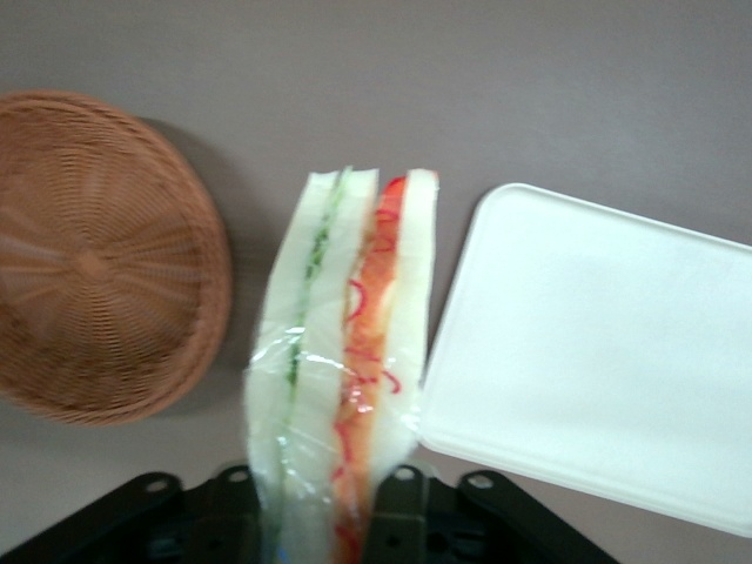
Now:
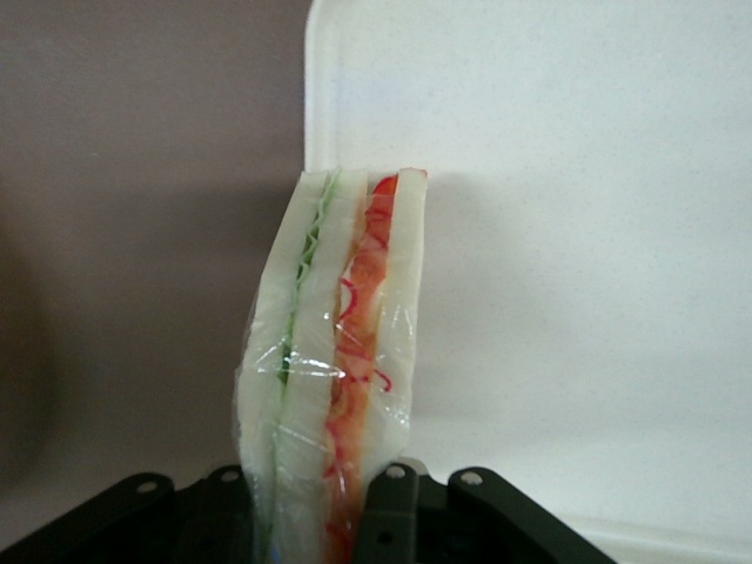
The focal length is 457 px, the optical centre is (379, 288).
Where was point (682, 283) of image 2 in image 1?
[619, 345]
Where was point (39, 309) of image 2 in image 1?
hidden
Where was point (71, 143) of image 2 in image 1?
hidden
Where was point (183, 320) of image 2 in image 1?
hidden
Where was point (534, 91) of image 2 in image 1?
[570, 250]
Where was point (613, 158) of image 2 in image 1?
[598, 284]
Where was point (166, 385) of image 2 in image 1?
hidden
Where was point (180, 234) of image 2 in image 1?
hidden
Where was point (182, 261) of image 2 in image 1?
hidden
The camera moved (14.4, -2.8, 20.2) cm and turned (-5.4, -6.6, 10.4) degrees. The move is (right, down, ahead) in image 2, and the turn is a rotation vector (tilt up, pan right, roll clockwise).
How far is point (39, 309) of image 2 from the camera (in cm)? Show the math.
In image 1: hidden, so can't triangulate
Depth: about 24.7 cm
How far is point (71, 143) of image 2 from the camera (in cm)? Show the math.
In image 1: hidden, so can't triangulate
Depth: about 21.3 cm
